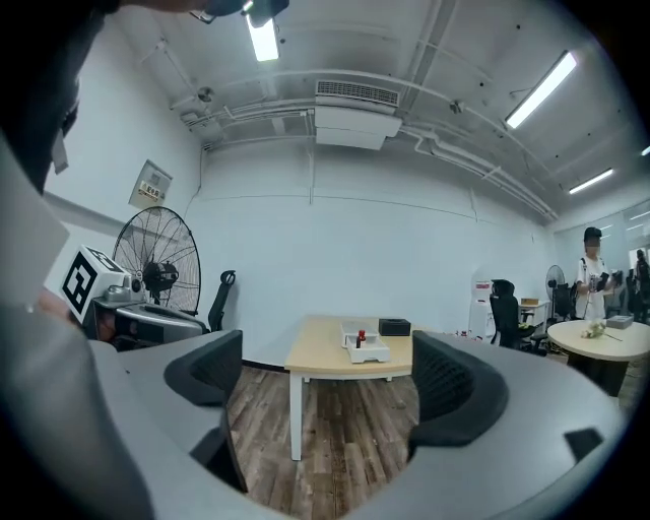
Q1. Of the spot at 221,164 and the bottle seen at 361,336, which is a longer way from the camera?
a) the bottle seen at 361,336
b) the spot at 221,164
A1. b

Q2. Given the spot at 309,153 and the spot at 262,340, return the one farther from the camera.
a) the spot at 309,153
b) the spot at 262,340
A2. a

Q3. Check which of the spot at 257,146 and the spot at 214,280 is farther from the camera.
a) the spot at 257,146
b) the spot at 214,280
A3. a

